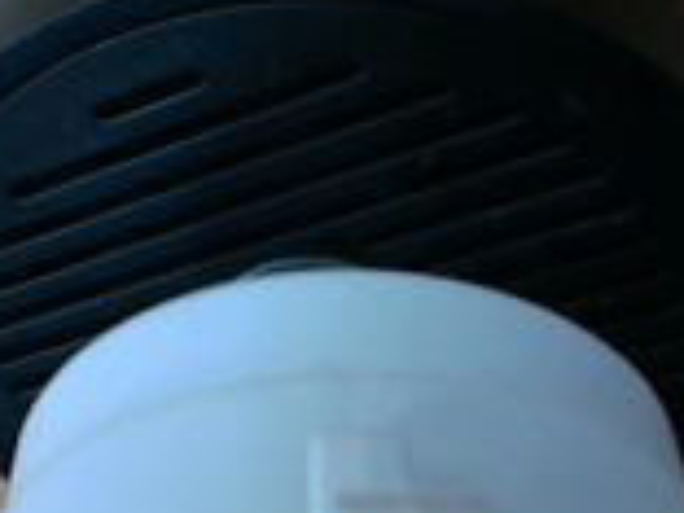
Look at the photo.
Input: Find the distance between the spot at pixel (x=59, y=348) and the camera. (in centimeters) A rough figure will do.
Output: Around 18cm.
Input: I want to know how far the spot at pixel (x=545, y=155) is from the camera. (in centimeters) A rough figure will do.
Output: Estimated at 16cm.
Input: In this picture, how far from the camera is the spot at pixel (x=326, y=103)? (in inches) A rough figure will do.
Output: It's about 6in away.
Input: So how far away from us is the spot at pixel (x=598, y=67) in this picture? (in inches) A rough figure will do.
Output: It's 6in away.
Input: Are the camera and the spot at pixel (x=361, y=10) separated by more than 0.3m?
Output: nope
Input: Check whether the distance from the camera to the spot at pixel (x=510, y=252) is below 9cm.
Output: nope
